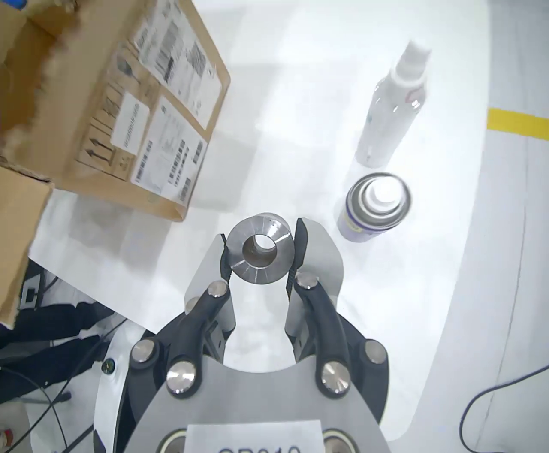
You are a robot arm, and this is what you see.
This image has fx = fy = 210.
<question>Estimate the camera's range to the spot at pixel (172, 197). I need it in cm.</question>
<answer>Maybe 27.5 cm.</answer>
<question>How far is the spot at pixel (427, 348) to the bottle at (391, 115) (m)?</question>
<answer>I'd say 0.231 m.</answer>
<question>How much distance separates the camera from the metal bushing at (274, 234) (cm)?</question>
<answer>Maybe 11.2 cm.</answer>
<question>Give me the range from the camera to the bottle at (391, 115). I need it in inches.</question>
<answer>About 6.1 in from the camera.</answer>
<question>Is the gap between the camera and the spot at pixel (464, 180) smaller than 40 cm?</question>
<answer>Yes</answer>
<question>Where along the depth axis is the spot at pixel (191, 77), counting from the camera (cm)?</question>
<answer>The depth is 23.9 cm.</answer>
